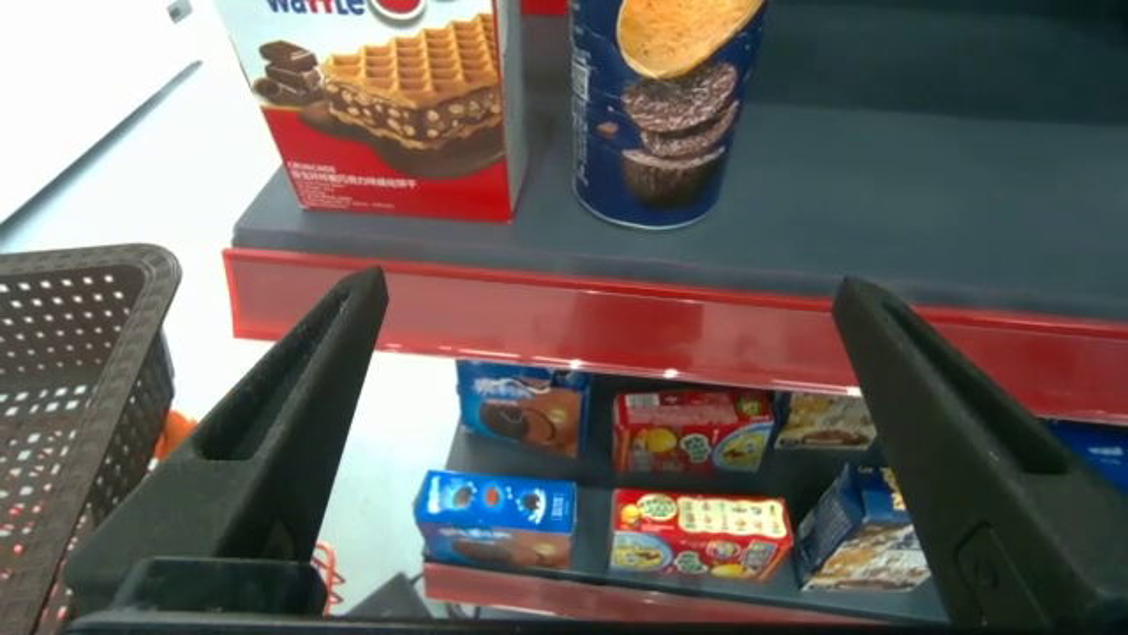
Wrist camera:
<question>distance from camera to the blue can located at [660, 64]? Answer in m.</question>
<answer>about 0.190 m</answer>
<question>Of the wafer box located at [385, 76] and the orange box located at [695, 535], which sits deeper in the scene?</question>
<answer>the orange box</answer>
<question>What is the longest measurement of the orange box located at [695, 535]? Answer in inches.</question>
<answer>about 5.6 in</answer>
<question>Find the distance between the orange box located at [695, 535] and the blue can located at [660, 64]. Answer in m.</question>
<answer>about 0.380 m</answer>
